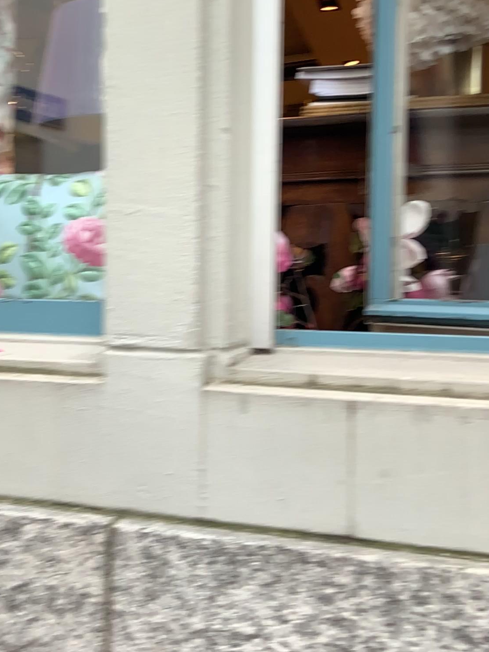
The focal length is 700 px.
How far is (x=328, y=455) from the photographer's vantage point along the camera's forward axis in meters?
0.70

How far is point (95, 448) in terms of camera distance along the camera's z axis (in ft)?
2.55

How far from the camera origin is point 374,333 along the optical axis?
0.90 m

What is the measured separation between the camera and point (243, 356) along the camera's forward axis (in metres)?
0.80

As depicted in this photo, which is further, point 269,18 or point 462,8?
point 462,8

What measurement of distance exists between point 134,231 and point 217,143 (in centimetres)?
13

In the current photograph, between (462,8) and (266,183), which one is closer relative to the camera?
(266,183)

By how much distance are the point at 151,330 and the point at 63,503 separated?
0.22 meters

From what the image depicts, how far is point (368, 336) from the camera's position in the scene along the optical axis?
2.78ft

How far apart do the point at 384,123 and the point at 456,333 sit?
1.42 ft

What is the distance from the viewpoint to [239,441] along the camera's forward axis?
2.39ft

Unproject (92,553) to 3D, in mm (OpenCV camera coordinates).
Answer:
(-162, 241, 761)

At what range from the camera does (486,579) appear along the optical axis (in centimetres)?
64

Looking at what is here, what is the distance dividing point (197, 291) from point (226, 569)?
289mm

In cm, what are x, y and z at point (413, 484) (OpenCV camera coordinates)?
(16, 15, 68)

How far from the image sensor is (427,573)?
658mm

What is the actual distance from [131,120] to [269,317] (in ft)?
0.89

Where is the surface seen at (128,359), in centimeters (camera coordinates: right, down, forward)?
(-13, 4, 77)

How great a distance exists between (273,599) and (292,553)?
5 centimetres

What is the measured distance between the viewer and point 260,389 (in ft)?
2.35
